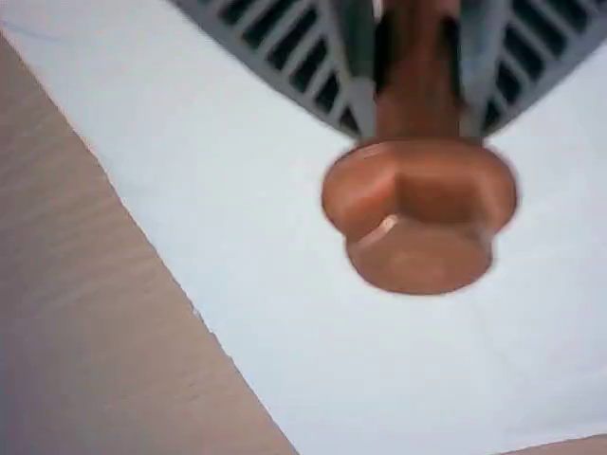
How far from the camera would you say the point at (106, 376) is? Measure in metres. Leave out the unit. 0.218
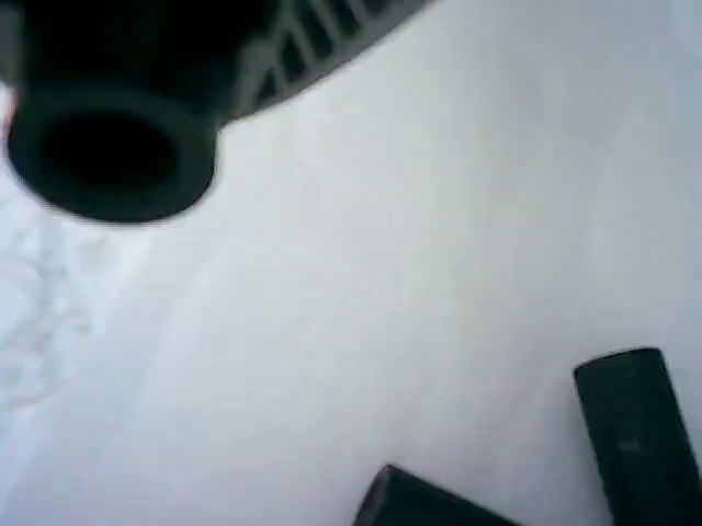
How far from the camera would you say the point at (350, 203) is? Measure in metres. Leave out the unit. 0.224
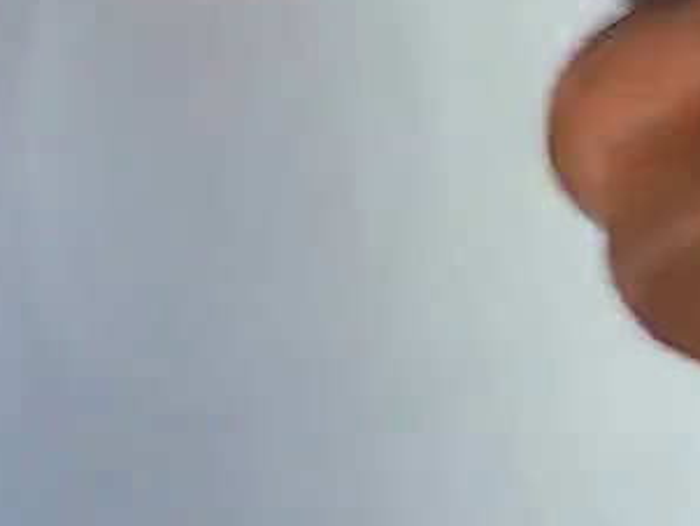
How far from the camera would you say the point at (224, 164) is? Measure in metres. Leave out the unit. 0.258
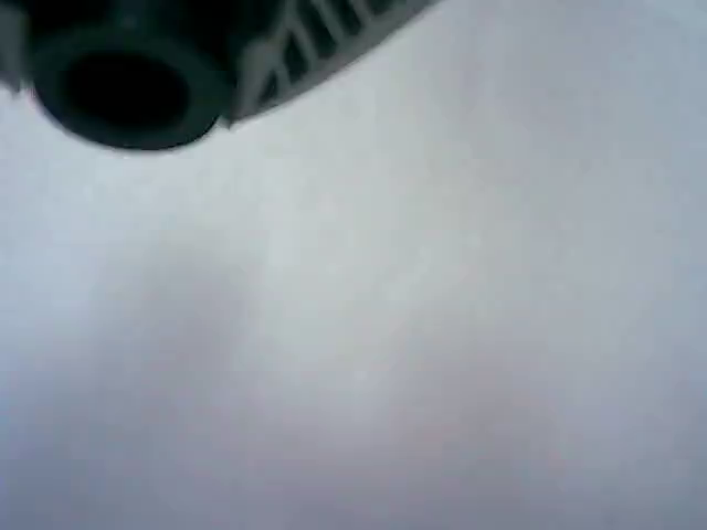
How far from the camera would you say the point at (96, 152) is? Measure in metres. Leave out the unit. 0.167
